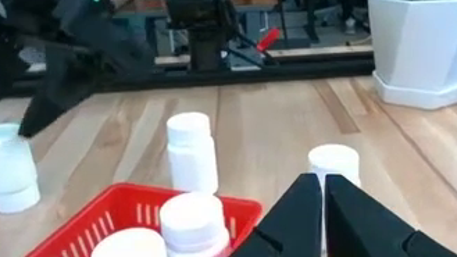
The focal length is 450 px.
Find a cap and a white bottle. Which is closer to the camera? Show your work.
Cap: at (193, 218), depth ≈ 25.2 cm
White bottle: at (189, 139), depth ≈ 38.0 cm
Depths: 25.2 < 38.0
Closer: cap
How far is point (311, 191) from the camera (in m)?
0.094
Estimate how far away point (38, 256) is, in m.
0.254
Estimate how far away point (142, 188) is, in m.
0.313
